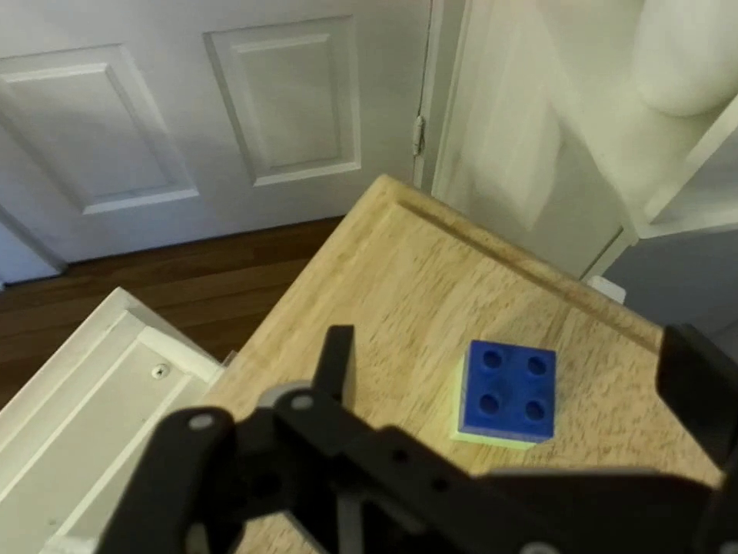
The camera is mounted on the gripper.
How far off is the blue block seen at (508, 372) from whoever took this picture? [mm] 195 mm
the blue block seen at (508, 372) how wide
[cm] 3.1 cm
